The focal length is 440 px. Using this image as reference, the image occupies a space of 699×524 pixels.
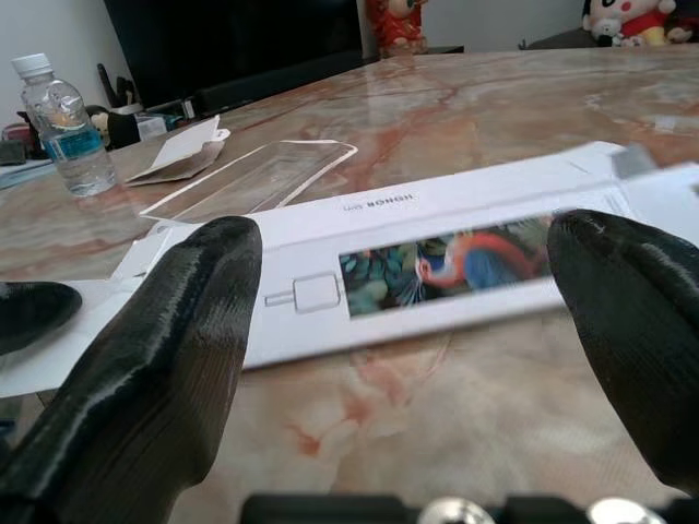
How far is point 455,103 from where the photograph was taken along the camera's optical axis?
1.878 feet

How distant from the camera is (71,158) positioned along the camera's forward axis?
0.423 m

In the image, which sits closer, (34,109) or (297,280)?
(297,280)

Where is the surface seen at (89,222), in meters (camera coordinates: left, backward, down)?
(0.253, -0.428, -0.038)

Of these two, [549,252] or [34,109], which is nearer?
[549,252]

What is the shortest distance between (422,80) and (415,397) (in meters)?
0.678

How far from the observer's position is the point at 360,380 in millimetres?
194

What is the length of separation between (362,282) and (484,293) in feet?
0.192

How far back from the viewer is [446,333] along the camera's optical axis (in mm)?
208

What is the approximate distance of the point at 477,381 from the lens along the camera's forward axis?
183mm

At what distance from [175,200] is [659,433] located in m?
0.435

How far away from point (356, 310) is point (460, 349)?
51 mm

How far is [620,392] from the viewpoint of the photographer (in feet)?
0.256

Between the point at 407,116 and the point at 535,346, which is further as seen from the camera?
the point at 407,116

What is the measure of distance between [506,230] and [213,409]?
18.0 cm

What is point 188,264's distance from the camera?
0.069 metres

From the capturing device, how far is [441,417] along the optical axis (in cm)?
17.1

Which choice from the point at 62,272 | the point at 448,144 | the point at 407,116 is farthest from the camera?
the point at 407,116

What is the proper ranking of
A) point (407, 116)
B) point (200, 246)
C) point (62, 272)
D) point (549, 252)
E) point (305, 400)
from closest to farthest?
point (200, 246)
point (549, 252)
point (305, 400)
point (62, 272)
point (407, 116)

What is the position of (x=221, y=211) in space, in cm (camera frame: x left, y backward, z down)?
(10.9, -37.7, -4.2)

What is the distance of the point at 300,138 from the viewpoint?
0.548m

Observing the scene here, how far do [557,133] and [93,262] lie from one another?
41.5 cm

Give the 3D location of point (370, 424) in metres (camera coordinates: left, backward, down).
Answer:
(-0.009, -0.174, 0.064)
